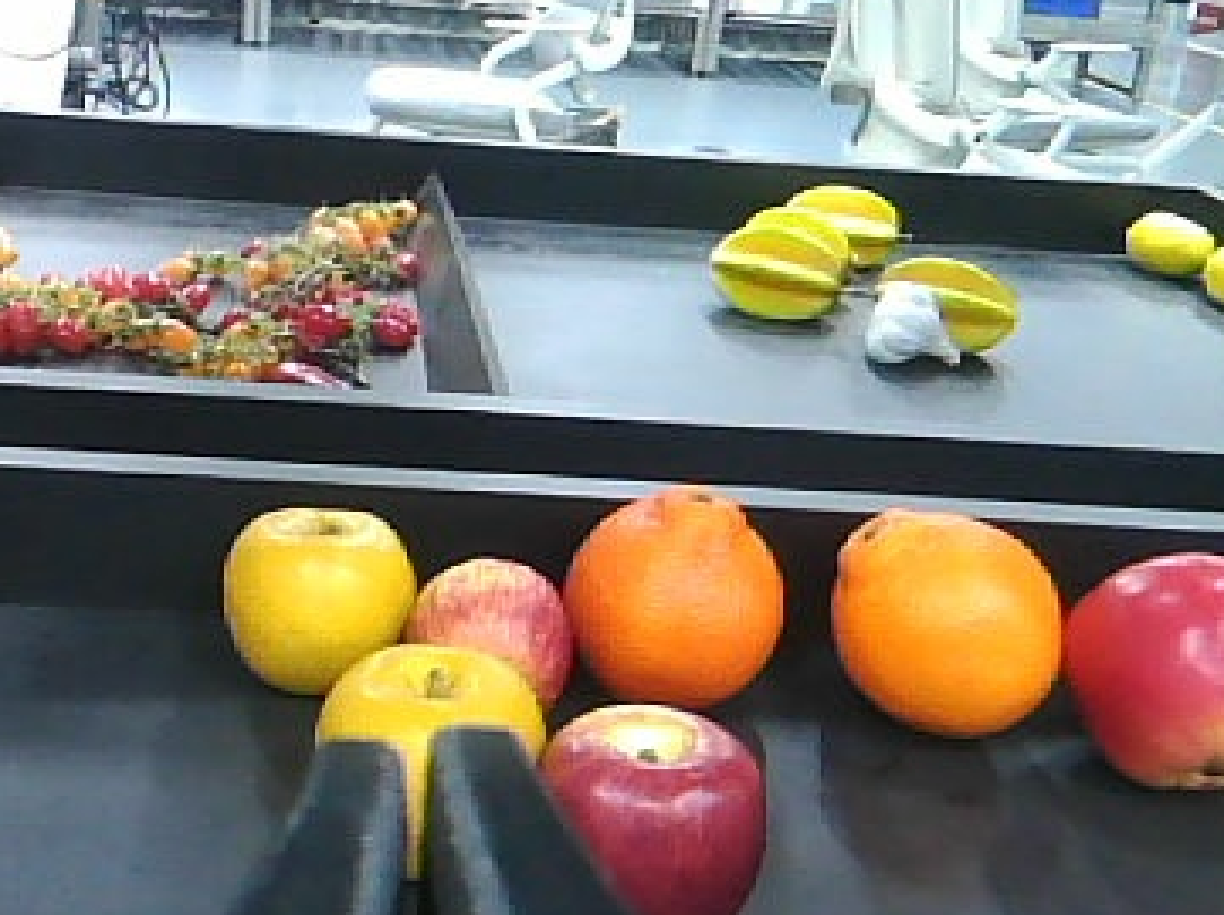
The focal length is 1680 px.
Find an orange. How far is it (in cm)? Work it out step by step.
Pixel: (676, 584)
Opposite edges: (578, 649), (772, 552)
Size in the image = √((772 − 578)² + (649 − 552)²) = 217 px
Actual size ≈ 9.2 cm
Depth = focal length × actual size / size in the image = 1680 × 9.2 / 217 = 71.2 cm
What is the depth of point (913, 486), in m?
0.894
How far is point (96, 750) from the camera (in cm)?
65.9
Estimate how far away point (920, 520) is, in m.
0.714
